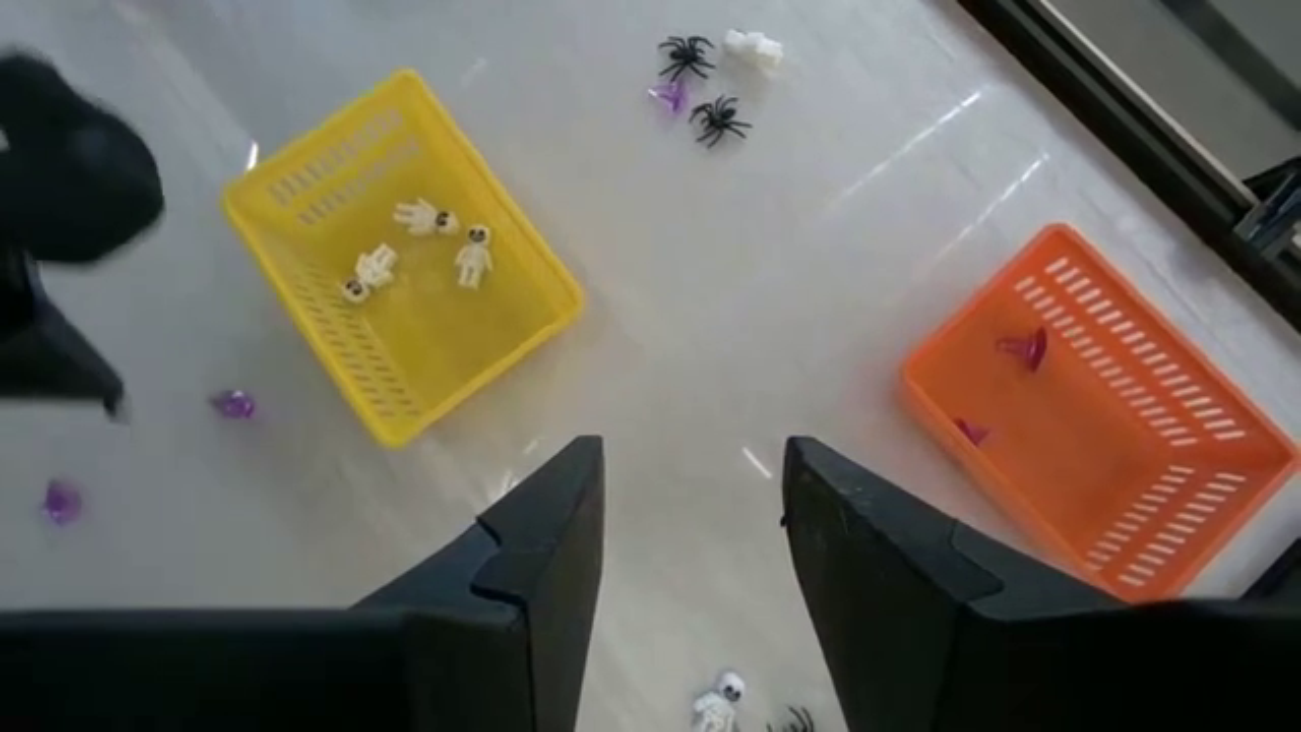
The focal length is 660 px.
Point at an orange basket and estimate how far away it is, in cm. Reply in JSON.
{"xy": [1098, 409], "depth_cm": 35.0}
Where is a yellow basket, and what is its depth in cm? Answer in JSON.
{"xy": [409, 253], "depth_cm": 35.8}
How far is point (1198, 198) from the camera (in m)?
0.36
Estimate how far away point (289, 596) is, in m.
0.33
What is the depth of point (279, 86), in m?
0.38
